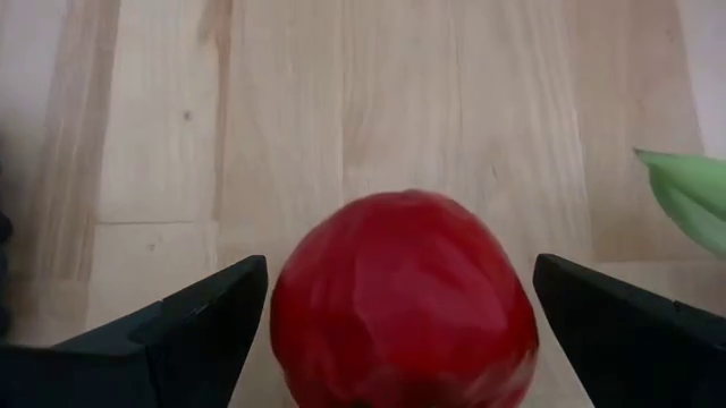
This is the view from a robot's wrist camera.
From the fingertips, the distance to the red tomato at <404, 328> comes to 35 mm.
